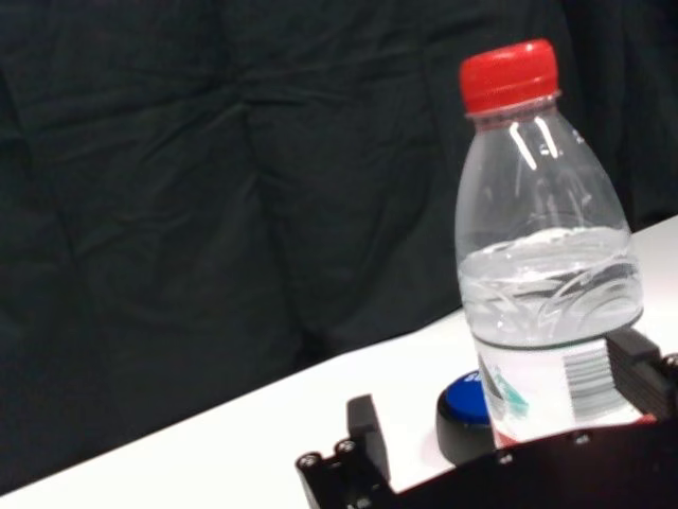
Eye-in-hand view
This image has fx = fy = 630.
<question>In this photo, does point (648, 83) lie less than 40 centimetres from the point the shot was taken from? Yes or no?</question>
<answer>no</answer>
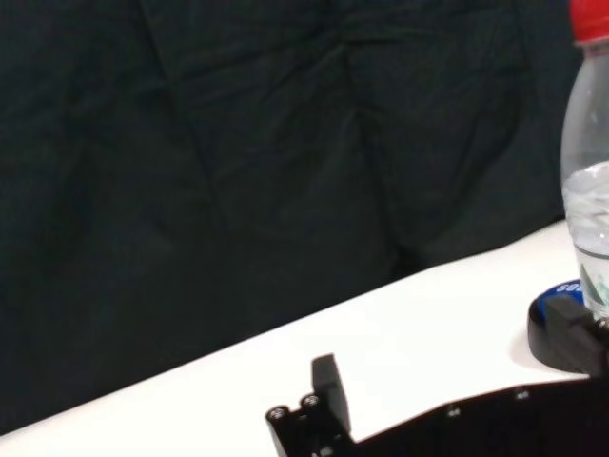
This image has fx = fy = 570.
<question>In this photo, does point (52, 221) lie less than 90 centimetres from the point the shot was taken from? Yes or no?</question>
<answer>yes</answer>
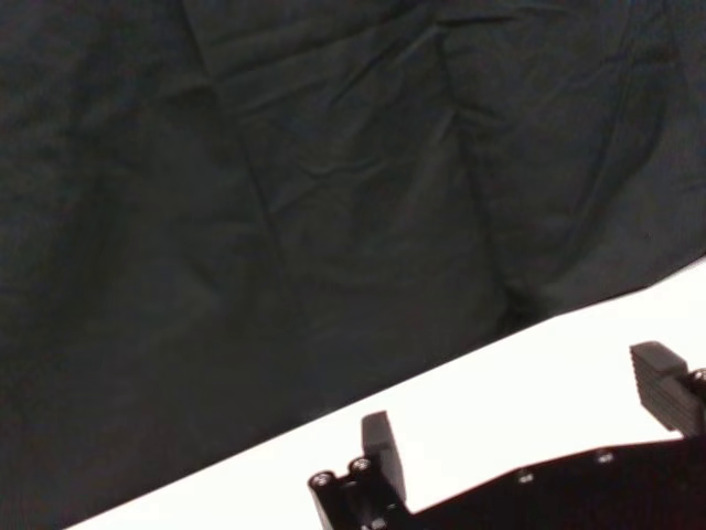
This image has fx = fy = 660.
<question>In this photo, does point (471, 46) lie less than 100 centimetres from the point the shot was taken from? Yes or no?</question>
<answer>yes</answer>
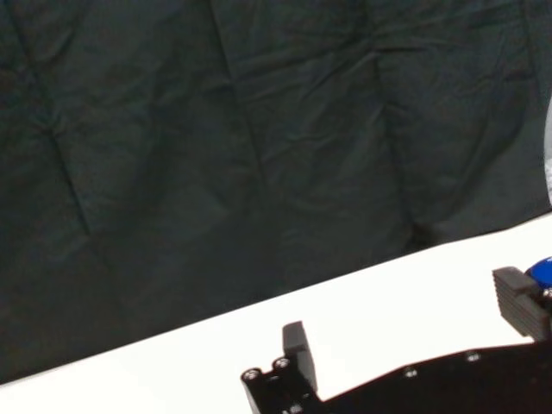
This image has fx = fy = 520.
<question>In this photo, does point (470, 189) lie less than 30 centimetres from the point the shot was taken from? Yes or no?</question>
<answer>no</answer>
